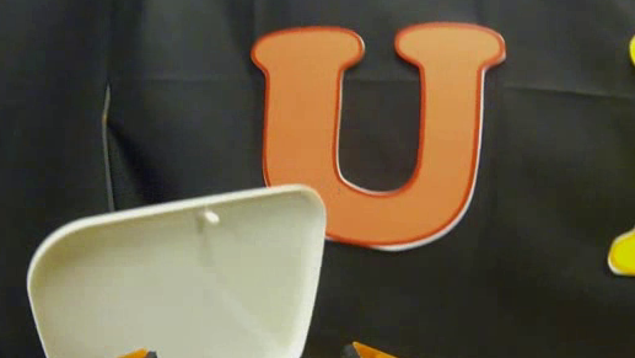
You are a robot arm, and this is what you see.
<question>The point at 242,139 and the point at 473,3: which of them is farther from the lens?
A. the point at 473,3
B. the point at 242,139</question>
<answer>B</answer>
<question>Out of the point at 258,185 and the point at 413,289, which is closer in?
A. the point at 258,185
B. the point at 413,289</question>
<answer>B</answer>
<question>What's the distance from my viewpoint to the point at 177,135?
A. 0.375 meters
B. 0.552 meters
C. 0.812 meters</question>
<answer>B</answer>
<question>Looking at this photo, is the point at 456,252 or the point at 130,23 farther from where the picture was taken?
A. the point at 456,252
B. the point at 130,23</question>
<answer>B</answer>
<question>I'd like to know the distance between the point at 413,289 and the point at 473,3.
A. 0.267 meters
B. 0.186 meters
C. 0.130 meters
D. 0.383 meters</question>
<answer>D</answer>
